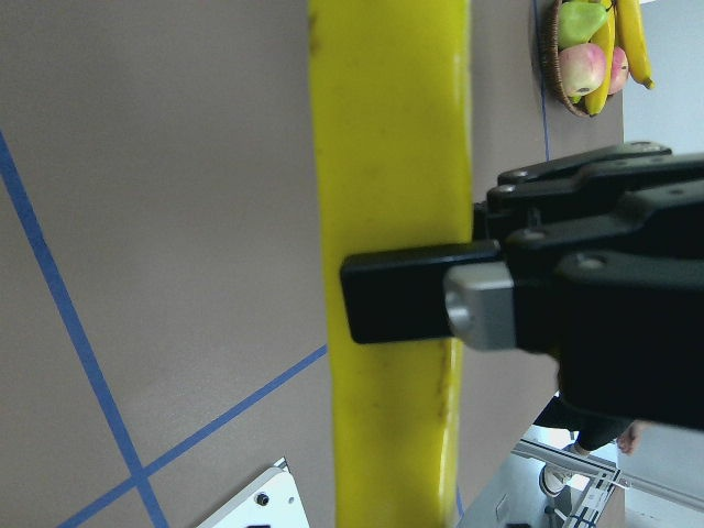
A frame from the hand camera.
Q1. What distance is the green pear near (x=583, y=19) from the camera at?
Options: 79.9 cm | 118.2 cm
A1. 79.9 cm

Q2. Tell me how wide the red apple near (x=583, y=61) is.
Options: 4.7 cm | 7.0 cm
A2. 7.0 cm

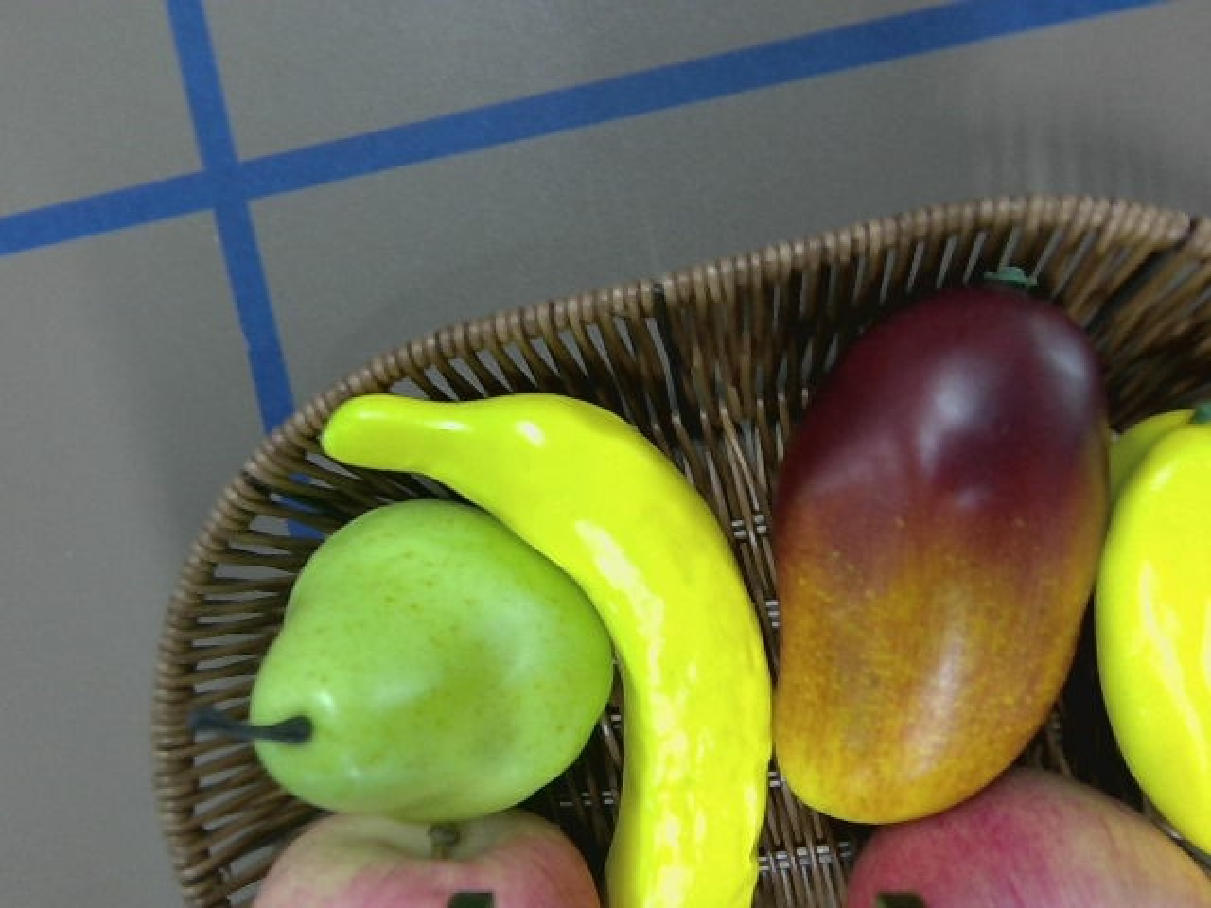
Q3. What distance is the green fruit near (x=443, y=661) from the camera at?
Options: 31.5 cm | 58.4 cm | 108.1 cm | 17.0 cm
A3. 17.0 cm

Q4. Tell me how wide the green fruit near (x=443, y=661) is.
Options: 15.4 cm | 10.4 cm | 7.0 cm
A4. 7.0 cm

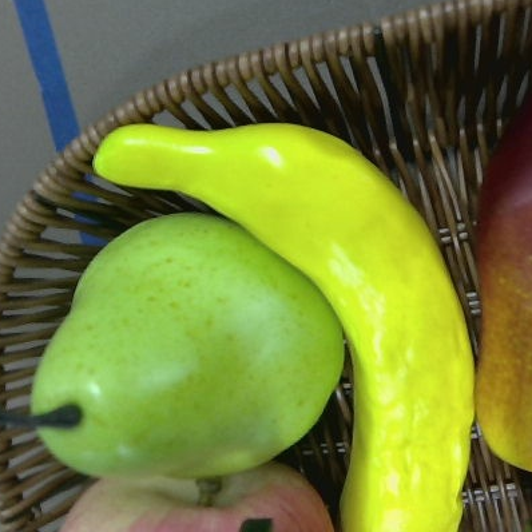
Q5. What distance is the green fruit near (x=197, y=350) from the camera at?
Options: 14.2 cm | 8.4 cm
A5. 14.2 cm

